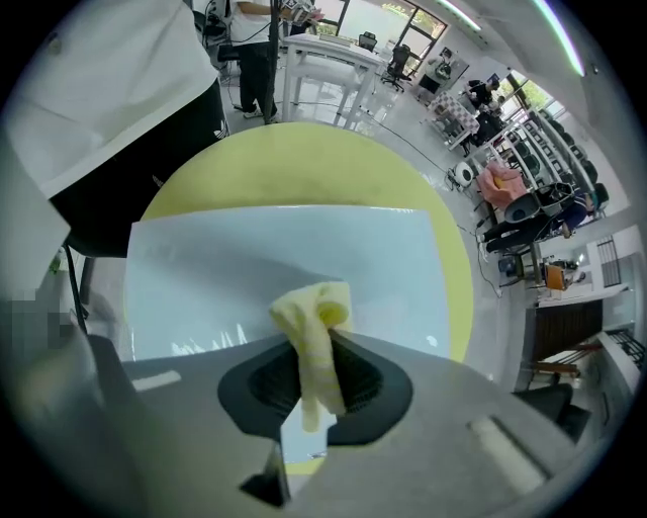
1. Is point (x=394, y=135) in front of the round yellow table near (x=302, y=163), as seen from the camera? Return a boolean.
false
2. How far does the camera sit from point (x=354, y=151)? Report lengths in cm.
23.1 cm
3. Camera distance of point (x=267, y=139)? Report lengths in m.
0.199 m
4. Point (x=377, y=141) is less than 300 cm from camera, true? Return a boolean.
true
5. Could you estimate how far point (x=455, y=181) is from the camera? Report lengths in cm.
159.1 cm
